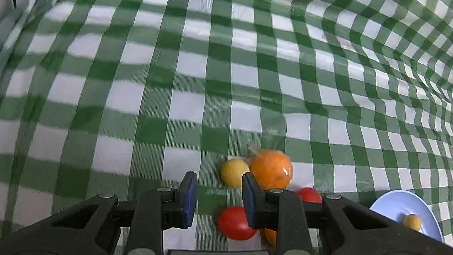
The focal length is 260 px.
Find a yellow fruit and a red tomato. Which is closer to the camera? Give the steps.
Yellow fruit: at (232, 169), depth ≈ 22.2 cm
Red tomato: at (232, 224), depth ≈ 19.8 cm
Depths: 19.8 < 22.2
Closer to the camera: red tomato
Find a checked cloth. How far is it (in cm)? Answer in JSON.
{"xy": [333, 22], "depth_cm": 40.2}
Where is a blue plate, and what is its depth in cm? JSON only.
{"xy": [394, 205], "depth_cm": 25.7}
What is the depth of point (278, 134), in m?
0.27
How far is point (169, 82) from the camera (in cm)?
26.2
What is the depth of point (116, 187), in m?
0.20
